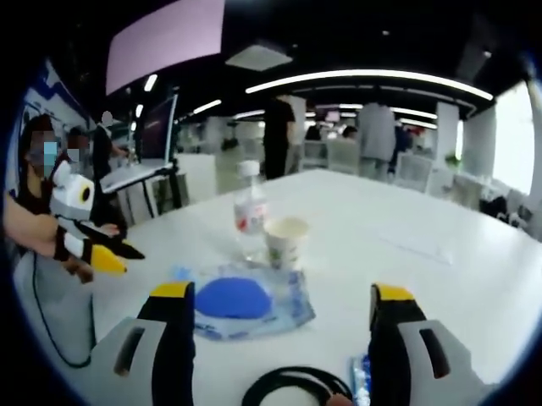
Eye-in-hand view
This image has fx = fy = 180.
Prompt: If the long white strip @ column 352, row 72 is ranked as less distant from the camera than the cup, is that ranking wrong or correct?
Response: wrong

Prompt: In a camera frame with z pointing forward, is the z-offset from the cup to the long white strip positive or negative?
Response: positive

